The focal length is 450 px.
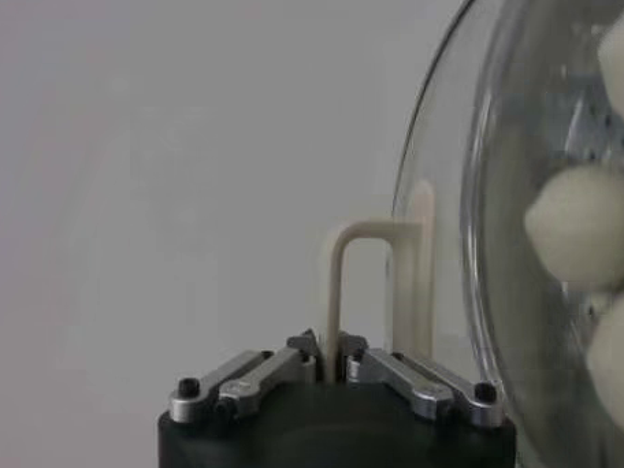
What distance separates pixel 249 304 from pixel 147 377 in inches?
6.22

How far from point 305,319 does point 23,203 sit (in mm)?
370

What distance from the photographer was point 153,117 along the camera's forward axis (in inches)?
20.68

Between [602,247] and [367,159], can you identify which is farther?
[367,159]

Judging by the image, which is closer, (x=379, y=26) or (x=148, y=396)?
(x=379, y=26)

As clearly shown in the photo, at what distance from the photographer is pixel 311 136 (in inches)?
21.17

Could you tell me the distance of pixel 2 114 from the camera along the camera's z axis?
1.735 ft

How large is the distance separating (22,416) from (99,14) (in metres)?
0.498

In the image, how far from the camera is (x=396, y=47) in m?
0.520

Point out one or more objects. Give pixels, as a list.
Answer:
- glass [500,153]

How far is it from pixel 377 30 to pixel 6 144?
0.462 metres

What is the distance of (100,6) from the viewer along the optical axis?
515 mm

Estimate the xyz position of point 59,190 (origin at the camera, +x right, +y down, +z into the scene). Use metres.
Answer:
(-0.303, -0.052, 0.533)

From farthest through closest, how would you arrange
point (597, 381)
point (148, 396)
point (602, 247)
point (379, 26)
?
point (148, 396), point (379, 26), point (602, 247), point (597, 381)

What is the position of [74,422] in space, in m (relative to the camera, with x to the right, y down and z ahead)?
(-0.297, 0.235, 0.558)

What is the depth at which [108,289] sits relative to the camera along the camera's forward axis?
549 millimetres

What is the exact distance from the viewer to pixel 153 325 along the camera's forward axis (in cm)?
55.5

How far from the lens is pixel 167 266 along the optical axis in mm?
553
